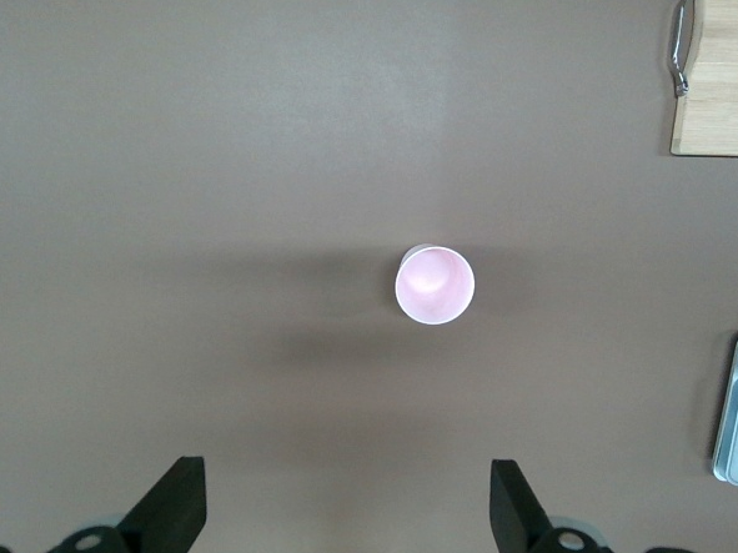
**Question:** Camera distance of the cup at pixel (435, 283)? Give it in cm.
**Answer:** The depth is 53.7 cm.

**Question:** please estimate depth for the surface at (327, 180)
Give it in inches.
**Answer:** Somewhere near 20.1 in.

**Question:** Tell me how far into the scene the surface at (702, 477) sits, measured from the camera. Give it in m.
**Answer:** 0.613 m from the camera.

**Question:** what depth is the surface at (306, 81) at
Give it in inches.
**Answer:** The camera is 19.2 in from the surface at (306, 81).

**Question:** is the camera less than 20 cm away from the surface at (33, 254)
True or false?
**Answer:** False

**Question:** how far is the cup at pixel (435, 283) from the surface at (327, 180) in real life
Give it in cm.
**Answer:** About 16.2 cm apart.

